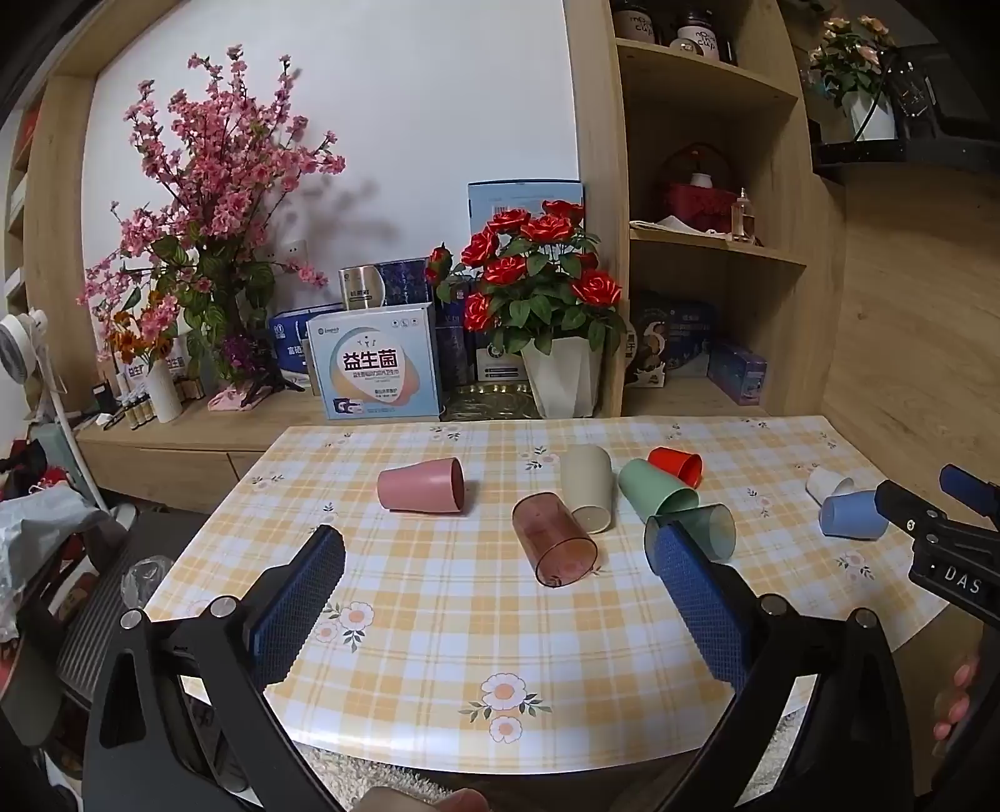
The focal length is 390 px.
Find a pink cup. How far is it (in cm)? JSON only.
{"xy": [420, 486], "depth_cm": 47.2}
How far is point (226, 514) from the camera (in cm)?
48.7
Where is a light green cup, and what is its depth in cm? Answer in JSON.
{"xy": [654, 491], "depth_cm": 42.7}
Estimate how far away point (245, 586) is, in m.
0.365
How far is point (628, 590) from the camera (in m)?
0.367
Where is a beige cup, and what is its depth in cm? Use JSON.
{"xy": [588, 488], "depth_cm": 45.1}
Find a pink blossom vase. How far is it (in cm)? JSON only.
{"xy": [207, 207], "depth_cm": 66.7}
